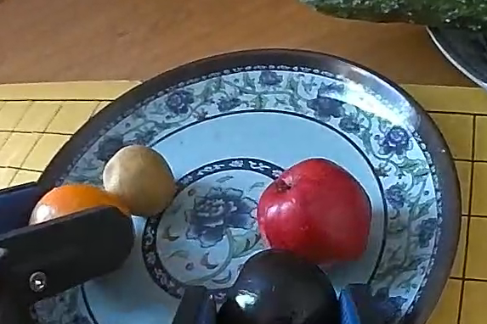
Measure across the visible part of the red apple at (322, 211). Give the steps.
Actual span ≈ 3.0 cm
Edge pixels: (257, 211), (370, 211)
Span in pixels = 370 - 257 = 113 px
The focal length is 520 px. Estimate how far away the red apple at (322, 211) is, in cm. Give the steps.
Depth = focal length × actual span / span in pixels = 520 × 3.0 / 113 = 13.8 cm
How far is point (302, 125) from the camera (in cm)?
18.9
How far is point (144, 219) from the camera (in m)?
0.176
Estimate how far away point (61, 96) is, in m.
0.246
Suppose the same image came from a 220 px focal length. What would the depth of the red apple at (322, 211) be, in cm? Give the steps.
Depth = focal length × actual span / span in pixels = 220 × 3.0 / 113 = 5.8 cm
